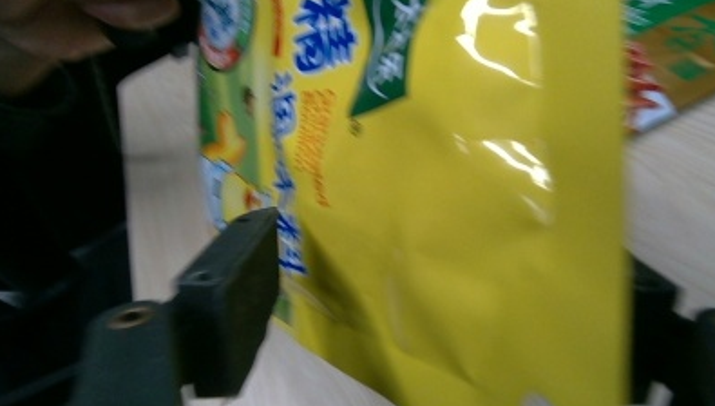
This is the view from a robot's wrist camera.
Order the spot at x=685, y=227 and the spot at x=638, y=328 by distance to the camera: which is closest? the spot at x=638, y=328
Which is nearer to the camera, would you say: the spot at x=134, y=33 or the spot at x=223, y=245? the spot at x=223, y=245
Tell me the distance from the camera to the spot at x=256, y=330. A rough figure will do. 8cm
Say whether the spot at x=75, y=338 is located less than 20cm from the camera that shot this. no
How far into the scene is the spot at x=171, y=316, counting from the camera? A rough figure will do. 6cm
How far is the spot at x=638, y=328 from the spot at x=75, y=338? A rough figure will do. 38cm
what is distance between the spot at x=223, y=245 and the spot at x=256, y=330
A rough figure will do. 2cm
